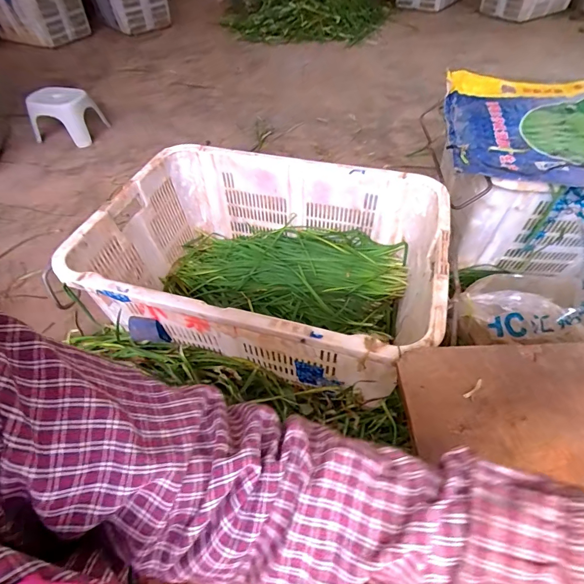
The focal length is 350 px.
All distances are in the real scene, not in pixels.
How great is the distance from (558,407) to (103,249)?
2.620ft

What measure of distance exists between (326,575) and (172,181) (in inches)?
34.86

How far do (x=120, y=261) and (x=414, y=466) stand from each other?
734mm

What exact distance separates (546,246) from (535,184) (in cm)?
22.6

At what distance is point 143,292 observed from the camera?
56.6 centimetres

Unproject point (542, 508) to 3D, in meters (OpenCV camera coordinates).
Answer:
(0.134, 0.116, 0.188)

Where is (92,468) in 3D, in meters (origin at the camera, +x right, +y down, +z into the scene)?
(-0.109, 0.096, 0.192)

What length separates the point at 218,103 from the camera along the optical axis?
190.0 cm

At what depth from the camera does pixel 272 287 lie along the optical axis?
86.4 centimetres

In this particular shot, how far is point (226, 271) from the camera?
89.2 centimetres

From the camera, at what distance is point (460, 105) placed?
96.6 cm

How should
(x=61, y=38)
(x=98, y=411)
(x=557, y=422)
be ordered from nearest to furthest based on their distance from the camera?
(x=98, y=411), (x=557, y=422), (x=61, y=38)

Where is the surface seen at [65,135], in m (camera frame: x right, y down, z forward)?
(-1.006, -0.692, 1.562)

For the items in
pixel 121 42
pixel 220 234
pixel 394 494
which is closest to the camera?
pixel 394 494

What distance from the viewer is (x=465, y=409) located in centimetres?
41.9

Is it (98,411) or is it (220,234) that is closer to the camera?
(98,411)

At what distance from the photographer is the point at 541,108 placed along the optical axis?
911 millimetres

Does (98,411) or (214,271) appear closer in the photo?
(98,411)

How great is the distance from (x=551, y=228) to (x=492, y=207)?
15.4cm

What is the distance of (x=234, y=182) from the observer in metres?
0.895

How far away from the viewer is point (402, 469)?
24.1cm

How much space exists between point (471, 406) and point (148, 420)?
0.368 m

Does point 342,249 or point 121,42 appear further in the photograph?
point 121,42
